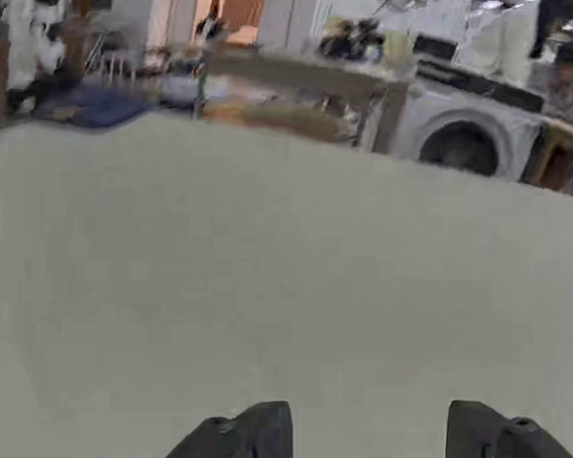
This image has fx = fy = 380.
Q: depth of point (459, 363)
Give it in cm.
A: 32.3
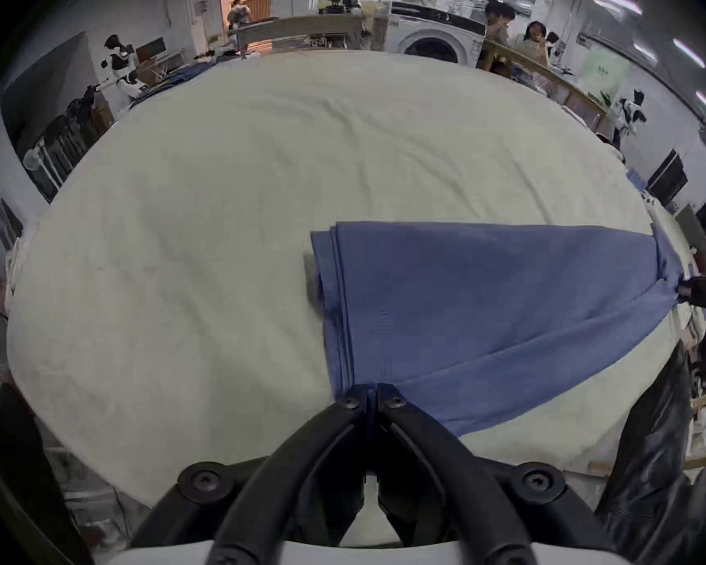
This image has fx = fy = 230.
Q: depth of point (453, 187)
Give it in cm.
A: 17.8
